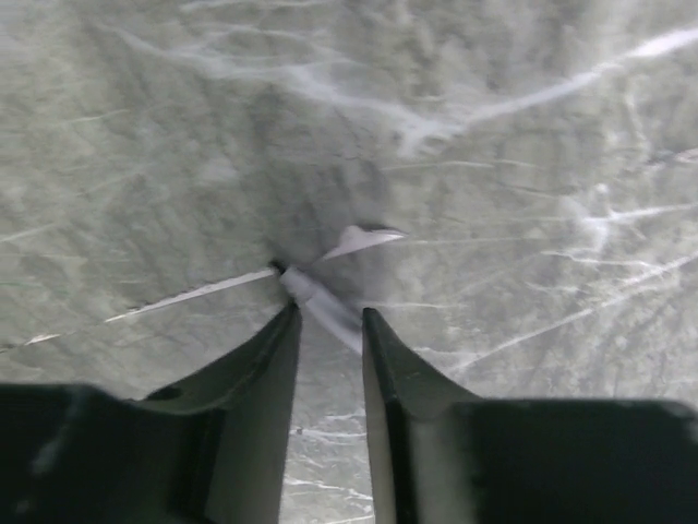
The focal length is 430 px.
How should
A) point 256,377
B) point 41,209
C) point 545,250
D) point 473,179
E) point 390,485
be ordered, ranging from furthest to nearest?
1. point 545,250
2. point 473,179
3. point 41,209
4. point 256,377
5. point 390,485

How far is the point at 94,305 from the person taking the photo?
132mm

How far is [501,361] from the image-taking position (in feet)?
0.647

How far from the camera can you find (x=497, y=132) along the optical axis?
12.6cm

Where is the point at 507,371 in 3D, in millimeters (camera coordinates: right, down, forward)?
(77, 51, 204)

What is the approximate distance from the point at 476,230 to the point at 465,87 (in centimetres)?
5.0

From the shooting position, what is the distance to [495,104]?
0.394ft

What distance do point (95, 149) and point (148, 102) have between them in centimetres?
1.9

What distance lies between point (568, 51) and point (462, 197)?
48mm

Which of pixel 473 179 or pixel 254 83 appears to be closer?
pixel 254 83

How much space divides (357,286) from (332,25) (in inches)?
3.23

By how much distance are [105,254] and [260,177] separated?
5.1cm

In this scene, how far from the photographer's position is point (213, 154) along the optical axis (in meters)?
0.112

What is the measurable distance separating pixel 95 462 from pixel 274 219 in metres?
0.096

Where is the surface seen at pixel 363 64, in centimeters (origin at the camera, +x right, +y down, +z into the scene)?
(0.4, -5.0, 10.6)

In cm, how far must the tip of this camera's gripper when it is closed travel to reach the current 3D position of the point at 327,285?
1.1

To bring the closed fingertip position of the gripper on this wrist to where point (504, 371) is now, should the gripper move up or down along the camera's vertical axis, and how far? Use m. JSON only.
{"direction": "down", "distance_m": 0.033}

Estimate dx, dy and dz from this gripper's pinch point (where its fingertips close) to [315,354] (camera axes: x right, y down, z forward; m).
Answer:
(-0.007, 0.017, 0.018)

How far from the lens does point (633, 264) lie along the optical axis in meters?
0.175

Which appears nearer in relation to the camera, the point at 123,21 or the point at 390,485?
the point at 390,485

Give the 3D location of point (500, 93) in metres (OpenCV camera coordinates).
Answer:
(0.042, -0.048, 0.118)

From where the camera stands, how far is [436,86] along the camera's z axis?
0.113 meters

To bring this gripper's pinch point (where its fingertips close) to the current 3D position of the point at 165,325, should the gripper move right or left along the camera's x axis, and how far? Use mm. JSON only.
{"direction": "left", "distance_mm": 55}

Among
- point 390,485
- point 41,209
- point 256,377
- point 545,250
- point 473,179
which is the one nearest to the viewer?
point 390,485

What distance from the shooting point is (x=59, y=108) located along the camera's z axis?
98mm

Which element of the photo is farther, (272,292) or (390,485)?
(272,292)

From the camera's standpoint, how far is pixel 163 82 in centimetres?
9.9
